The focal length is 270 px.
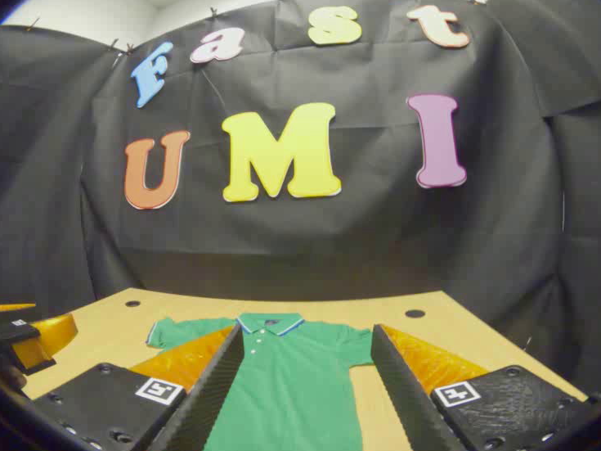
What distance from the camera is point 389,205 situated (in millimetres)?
670

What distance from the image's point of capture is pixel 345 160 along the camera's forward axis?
2.288 feet

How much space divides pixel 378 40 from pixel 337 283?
944mm

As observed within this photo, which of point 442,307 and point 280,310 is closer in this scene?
point 442,307

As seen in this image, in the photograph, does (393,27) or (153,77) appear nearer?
(393,27)

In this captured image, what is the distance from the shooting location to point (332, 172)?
70.6 centimetres

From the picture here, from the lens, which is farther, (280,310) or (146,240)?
(146,240)

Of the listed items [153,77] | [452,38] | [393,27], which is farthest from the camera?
[153,77]

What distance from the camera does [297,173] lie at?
0.72 meters

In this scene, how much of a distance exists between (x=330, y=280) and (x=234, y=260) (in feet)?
0.97

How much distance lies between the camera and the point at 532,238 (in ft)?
1.81

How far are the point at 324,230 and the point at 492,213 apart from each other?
19.73 inches

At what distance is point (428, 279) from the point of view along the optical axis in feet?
2.33

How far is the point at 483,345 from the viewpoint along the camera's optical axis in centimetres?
38.5

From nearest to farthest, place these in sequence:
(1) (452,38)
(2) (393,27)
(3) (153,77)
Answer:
(1) (452,38) → (2) (393,27) → (3) (153,77)

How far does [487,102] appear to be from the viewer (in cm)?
56.9

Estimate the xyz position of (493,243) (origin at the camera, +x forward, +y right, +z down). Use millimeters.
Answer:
(605, 557, 66)

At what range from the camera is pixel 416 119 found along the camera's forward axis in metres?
0.64

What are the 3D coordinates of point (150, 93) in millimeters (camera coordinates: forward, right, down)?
(840, -649, -623)

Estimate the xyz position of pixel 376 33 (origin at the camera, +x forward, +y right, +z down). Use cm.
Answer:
(66.3, 26.5, -78.3)

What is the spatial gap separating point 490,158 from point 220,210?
83.4cm

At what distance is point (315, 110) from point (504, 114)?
61.1 centimetres

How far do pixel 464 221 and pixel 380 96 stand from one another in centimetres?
48.8
